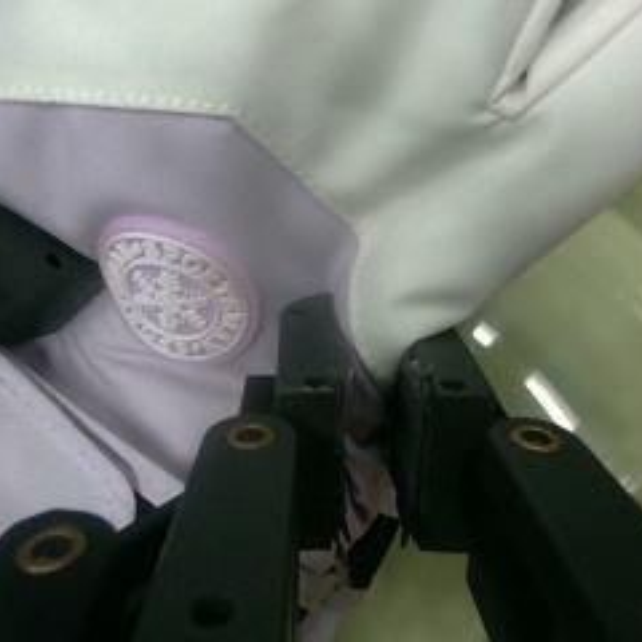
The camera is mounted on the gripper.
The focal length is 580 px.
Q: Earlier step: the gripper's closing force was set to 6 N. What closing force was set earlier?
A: The closing force was set to 6 N.
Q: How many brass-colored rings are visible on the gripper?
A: Three
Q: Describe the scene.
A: A black gripper is closed around part of a white and lavender item with stitched seams. A snowflake emblem sits on the lavender area. A shiny, greenish surface with bright reflections is visible at the right.
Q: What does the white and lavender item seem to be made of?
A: Stitched fabric
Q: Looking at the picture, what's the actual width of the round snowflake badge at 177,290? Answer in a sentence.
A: It measures about 26 millimeters.
